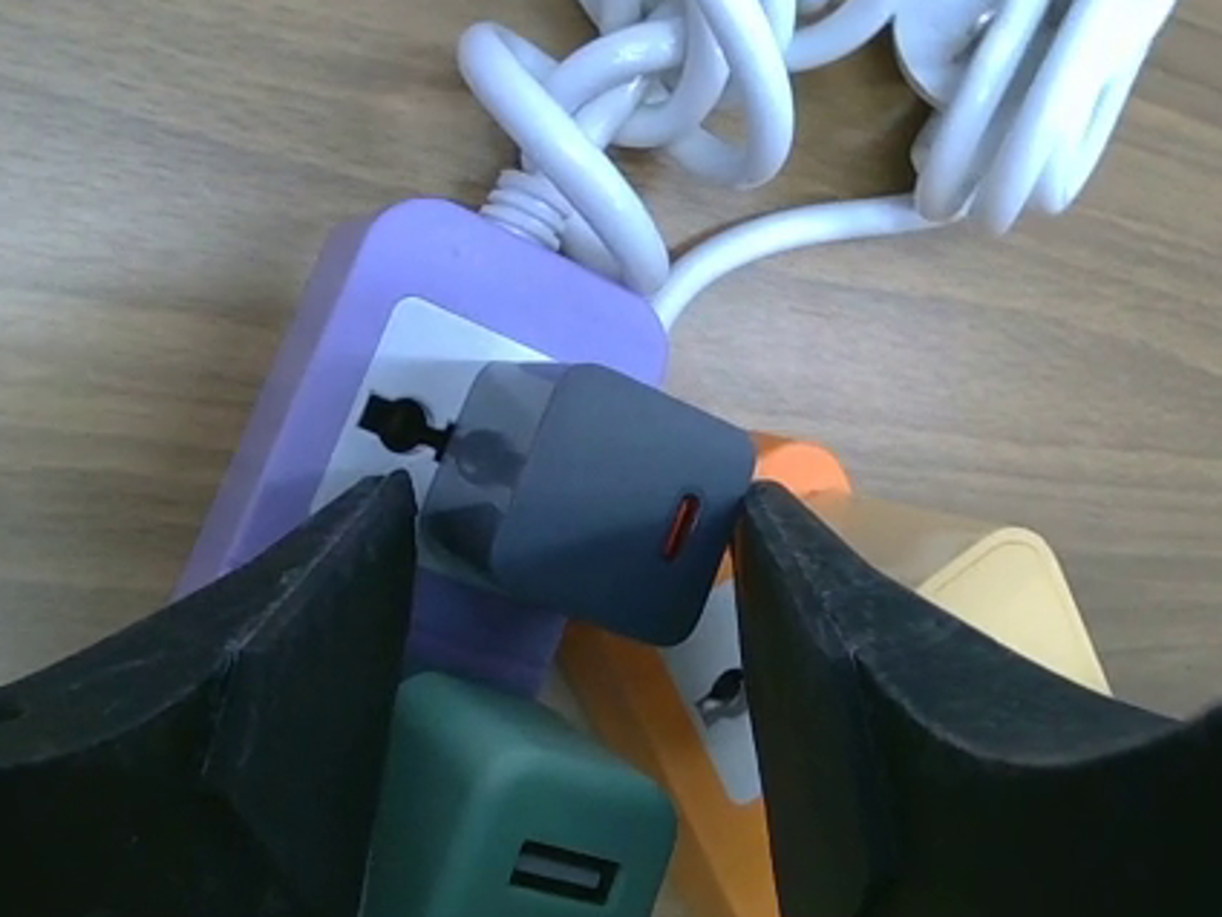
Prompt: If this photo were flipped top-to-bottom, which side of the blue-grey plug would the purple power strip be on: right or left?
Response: left

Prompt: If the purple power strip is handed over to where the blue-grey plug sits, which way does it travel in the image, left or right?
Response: right

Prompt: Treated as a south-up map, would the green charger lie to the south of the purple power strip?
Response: no

